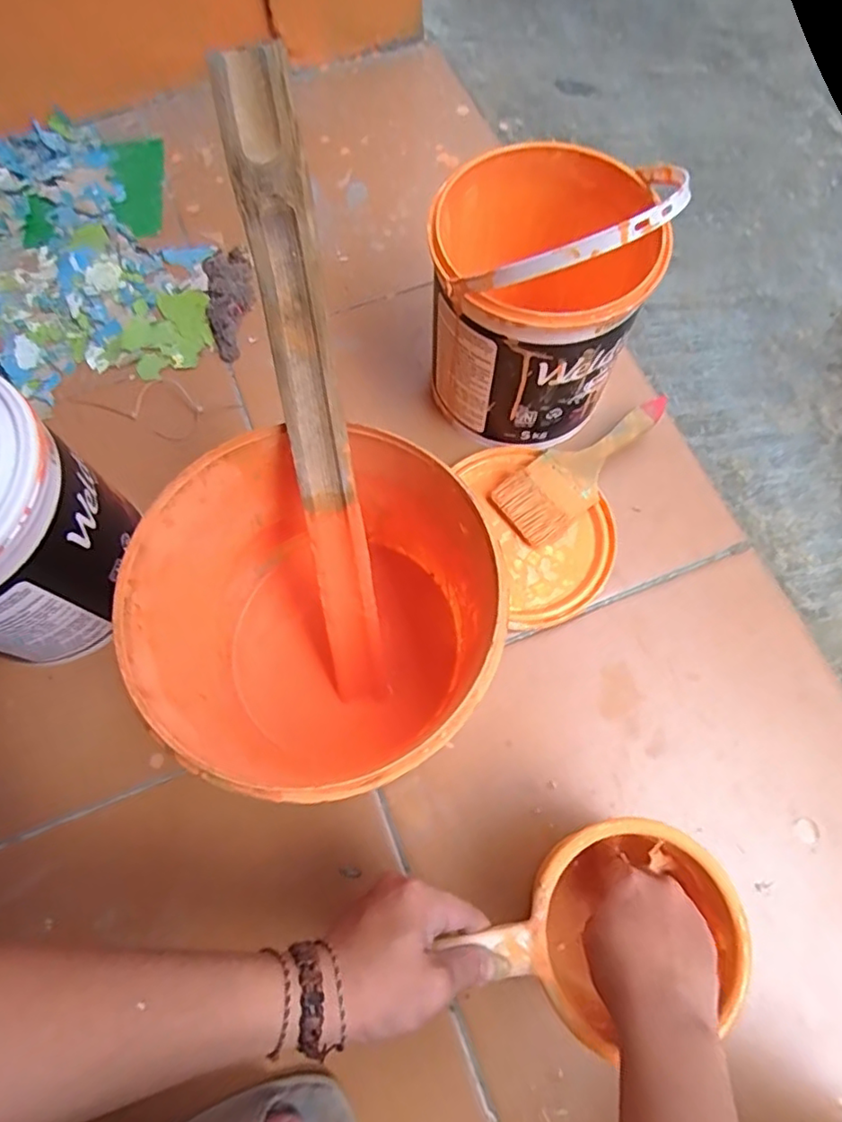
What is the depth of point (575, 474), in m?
0.550
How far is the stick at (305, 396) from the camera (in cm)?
37.2
